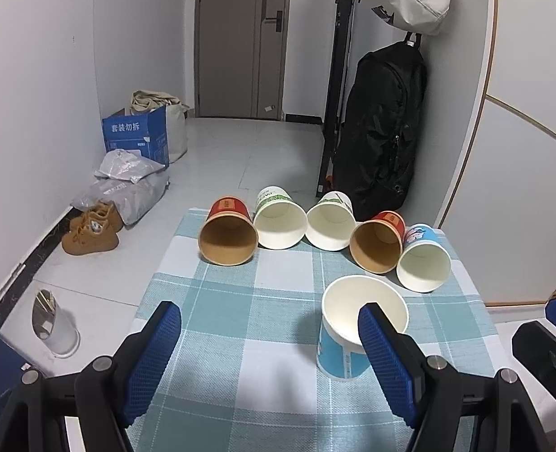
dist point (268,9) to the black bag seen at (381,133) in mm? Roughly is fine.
2224
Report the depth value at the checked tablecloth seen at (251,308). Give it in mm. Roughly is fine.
292
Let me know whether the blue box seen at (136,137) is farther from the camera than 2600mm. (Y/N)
N
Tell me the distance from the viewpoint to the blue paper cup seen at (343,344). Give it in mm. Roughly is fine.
183
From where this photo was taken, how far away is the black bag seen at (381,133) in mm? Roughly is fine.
560
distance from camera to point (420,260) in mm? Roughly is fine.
326
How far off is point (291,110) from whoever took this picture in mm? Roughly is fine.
2526
